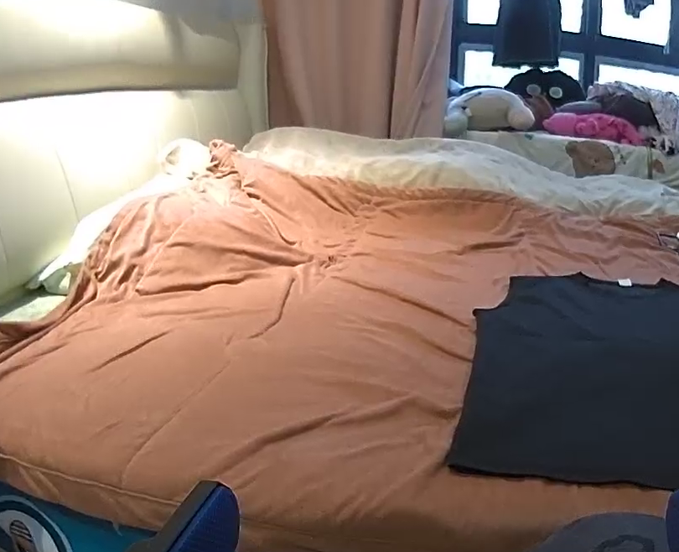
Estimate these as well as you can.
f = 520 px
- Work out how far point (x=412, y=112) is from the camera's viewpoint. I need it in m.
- Approximately 1.884 meters
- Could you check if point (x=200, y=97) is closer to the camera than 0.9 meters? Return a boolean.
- False
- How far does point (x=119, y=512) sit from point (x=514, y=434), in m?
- Approximately 0.350 meters
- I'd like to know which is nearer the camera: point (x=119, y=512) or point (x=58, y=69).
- Point (x=119, y=512)
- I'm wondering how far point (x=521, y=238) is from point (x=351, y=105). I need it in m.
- Approximately 1.104 meters
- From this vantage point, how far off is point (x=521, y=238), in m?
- Approximately 1.114 meters
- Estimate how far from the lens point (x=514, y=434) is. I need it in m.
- Approximately 0.405 meters
